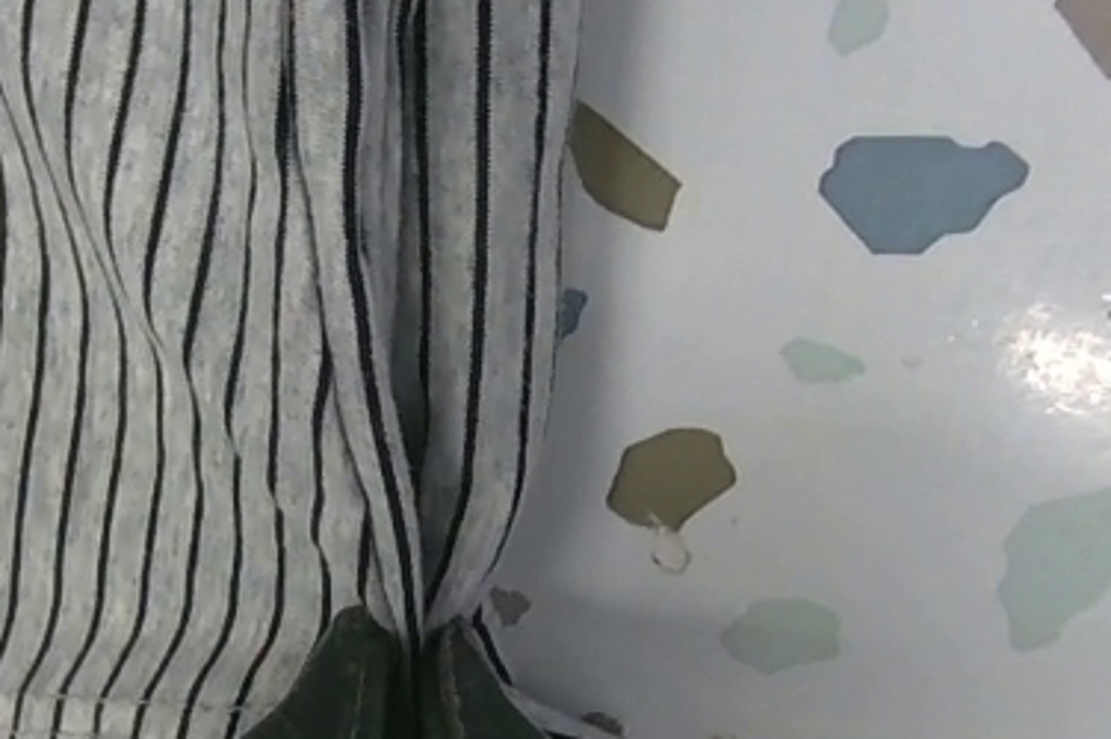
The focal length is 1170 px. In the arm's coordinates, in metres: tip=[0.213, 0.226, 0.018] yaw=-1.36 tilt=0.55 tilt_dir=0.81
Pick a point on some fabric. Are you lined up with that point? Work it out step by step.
Fabric: at (205, 48)
Where the gripper would land: (431, 596)
Gap right in the image ≈ -0.024 m
Gap up in the image ≈ 0.071 m
Image right, in the arm's axes = (cos(yaw), sin(yaw)) = (cos(-1.36), sin(-1.36)) = (0.209, -0.978)
Image up, in the arm's axes = (-sin(yaw), cos(yaw)) = (0.978, 0.209)
Move = gap right × image right + gap up × image up = -0.024 × (0.209, -0.978) + 0.071 × (0.978, 0.209) = (0.064, 0.038) m
Target = tip + move = (0.213, 0.226) + (0.064, 0.038) = (0.277, 0.264) m
Distance to move = √(0.064² + 0.038²) = 0.074 m
Lined up (within 0.02 m)? 0.074 ≥ 0.02, so no
